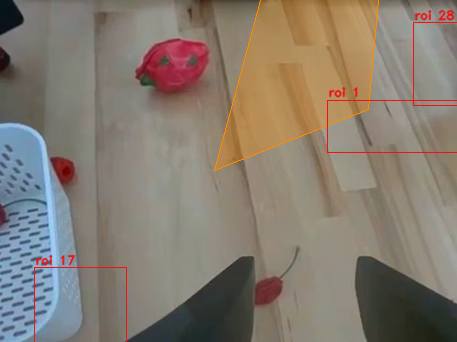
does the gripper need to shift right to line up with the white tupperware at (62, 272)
No.

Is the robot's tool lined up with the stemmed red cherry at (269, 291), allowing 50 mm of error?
No.

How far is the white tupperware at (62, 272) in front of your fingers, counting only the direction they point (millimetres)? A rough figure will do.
I'd say 113 mm.

